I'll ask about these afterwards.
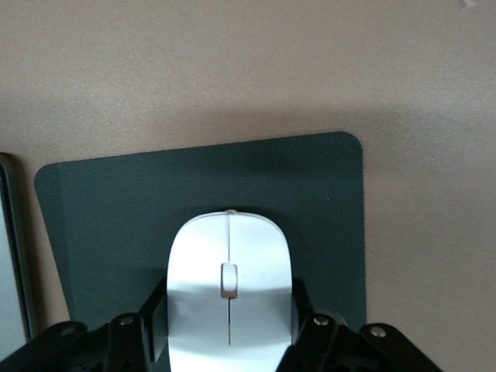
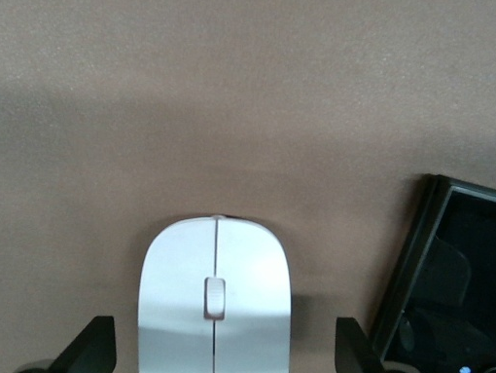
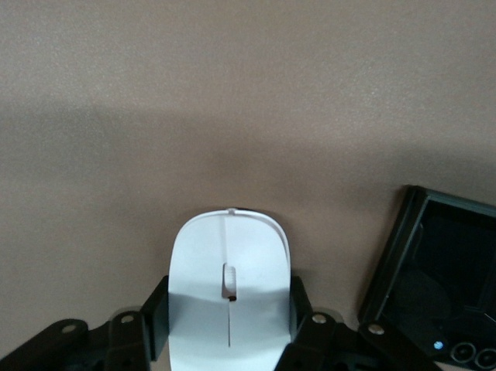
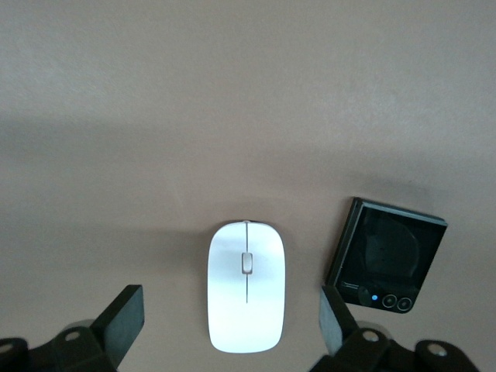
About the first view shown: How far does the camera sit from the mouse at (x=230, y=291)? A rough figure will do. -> roughly 13 centimeters
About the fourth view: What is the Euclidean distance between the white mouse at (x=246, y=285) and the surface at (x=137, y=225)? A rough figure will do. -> roughly 9 centimeters
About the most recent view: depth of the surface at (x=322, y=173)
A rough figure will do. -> roughly 23 centimeters
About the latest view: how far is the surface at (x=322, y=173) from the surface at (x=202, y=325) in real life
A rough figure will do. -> roughly 16 centimeters
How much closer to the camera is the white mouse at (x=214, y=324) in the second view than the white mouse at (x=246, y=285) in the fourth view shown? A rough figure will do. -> 8 centimeters
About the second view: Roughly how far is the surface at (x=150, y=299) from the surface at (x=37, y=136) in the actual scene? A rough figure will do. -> roughly 7 centimeters
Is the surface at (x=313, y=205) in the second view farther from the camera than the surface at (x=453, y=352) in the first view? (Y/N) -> N
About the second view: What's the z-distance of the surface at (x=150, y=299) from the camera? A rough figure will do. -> roughly 13 centimeters
